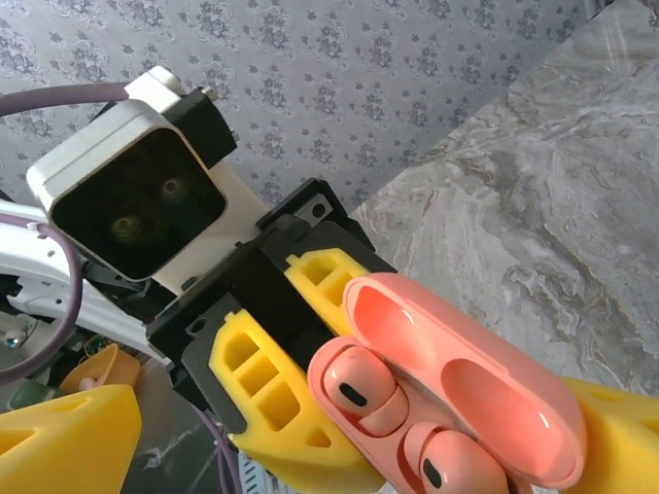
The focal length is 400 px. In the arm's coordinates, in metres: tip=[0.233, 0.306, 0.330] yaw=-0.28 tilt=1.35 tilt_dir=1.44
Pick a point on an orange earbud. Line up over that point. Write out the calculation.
Orange earbud: pixel (360, 385)
Where the gripper would land: (335, 399)
Gap right in the image ~ 0.007 m
Gap up in the image ~ 0.001 m
Image right, in the arm's axes = (cos(yaw), sin(yaw)) = (cos(-0.28), sin(-0.28)) = (0.961, -0.276)
Image up, in the arm's axes = (-sin(yaw), cos(yaw)) = (0.276, 0.961)
Move = gap right * image right + gap up * image up = 0.007 * (0.961, -0.276) + 0.001 * (0.276, 0.961) = (0.007, -0.001) m
New position = tip + move = (0.233, 0.306) + (0.007, -0.001) = (0.240, 0.305) m
Length of the move = sqrt(0.007**2 + (-0.001)**2) = 0.007 m
Lined up to begin with (within 0.02 m)? 0.007 < 0.02, so yes
